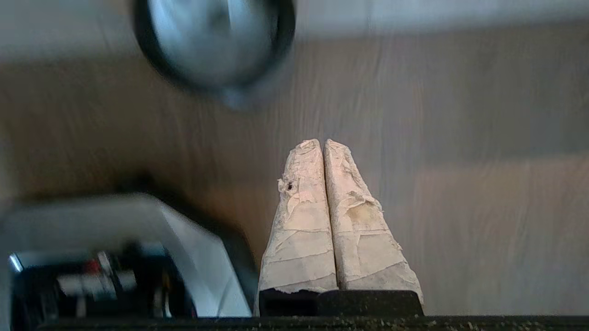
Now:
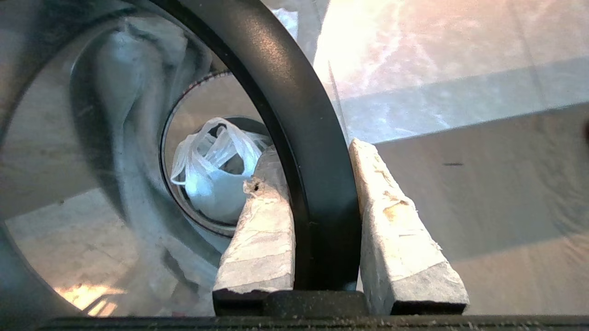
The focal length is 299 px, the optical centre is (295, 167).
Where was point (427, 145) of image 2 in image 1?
[462, 25]
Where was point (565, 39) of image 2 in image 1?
out of view
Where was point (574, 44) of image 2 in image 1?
out of view
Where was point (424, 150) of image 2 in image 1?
[457, 30]
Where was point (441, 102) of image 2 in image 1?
out of view
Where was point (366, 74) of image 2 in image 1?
out of view
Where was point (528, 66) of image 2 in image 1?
out of view
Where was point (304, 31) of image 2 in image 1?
out of view
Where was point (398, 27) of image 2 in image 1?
out of view
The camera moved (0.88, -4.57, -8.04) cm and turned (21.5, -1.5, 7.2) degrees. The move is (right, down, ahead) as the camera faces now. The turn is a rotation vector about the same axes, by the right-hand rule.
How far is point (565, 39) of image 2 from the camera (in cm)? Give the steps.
In image 1: out of view, so can't triangulate
Estimated depth ≈ 96.5 cm
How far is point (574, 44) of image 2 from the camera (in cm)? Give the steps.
In image 1: out of view, so can't triangulate
Estimated depth ≈ 96.5 cm
